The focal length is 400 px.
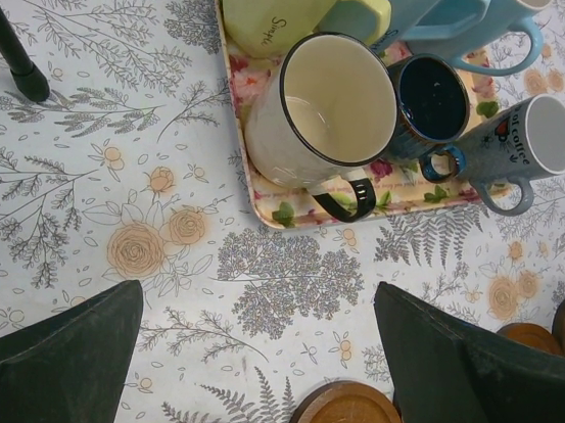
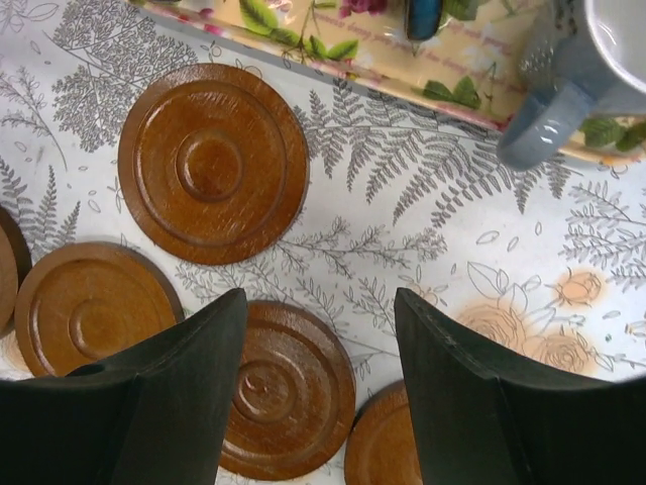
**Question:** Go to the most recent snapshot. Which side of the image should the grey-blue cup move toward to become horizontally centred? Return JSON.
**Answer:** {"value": "left"}

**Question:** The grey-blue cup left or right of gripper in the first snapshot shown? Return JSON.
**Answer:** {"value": "right"}

